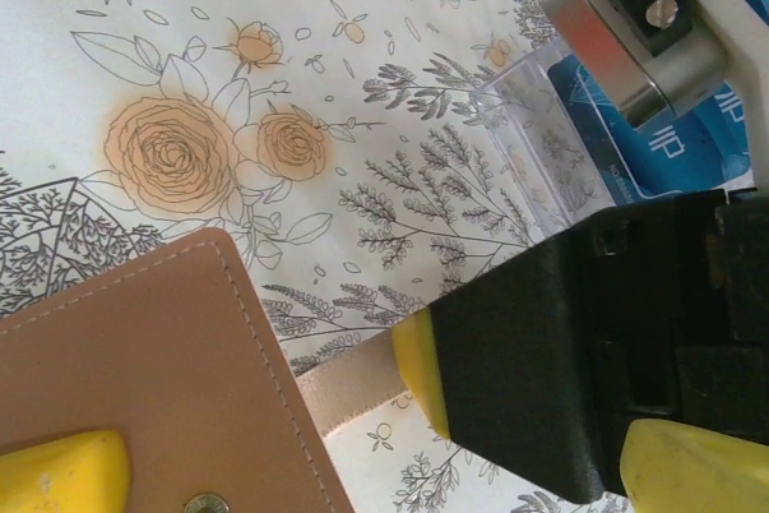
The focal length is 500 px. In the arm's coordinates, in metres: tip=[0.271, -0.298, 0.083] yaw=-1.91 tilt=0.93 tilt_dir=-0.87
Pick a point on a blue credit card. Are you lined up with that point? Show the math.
Blue credit card: pixel (696, 152)
Where the gripper would land if lowered straight down: (307, 447)
Error right in the picture ≈ 0.174 m
Error up in the picture ≈ 0.120 m
Picture right, in the arm's axes = (cos(yaw), sin(yaw)) = (cos(-1.91), sin(-1.91)) = (-0.333, -0.943)
Picture up, in the arm's axes = (-sin(yaw), cos(yaw)) = (0.943, -0.333)
Move = error right × picture right + error up × picture up = 0.174 × (-0.333, -0.943) + 0.120 × (0.943, -0.333) = (0.055, -0.204) m
Target = tip + move = (0.271, -0.298) + (0.055, -0.204) = (0.326, -0.502) m
Distance to move = √(0.055² + (-0.204)²) = 0.211 m
Lined up (within 0.02 m)? 0.211 ≥ 0.02, so no
